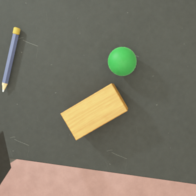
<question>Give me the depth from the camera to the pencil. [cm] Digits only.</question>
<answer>32</answer>
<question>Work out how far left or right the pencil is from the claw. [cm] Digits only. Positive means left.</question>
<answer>+15</answer>
